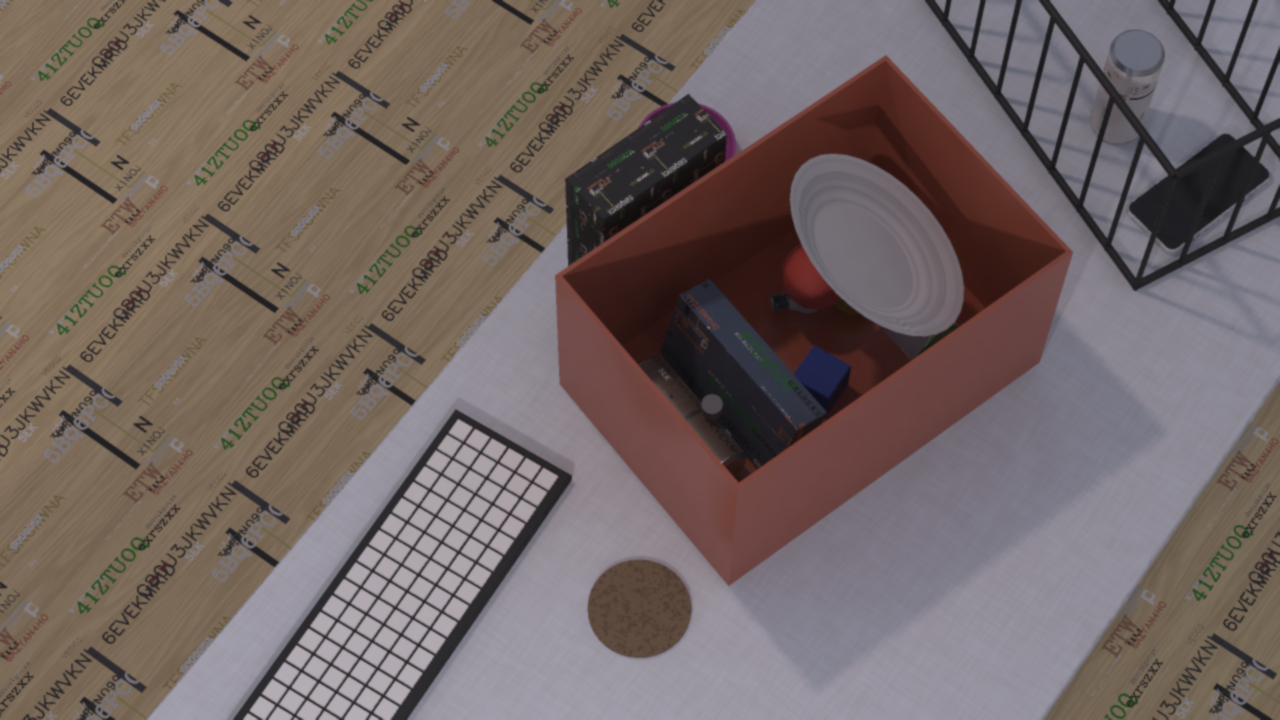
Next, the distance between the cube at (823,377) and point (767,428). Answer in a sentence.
The real-world distance between the cube at (823,377) and point (767,428) is approximately 0.09m.
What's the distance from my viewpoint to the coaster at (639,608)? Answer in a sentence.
In camera coordinates, the coaster at (639,608) has a depth of 2.56m.
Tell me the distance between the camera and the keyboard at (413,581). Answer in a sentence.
The estimated depth of the keyboard at (413,581) from the camera is 2.56m.
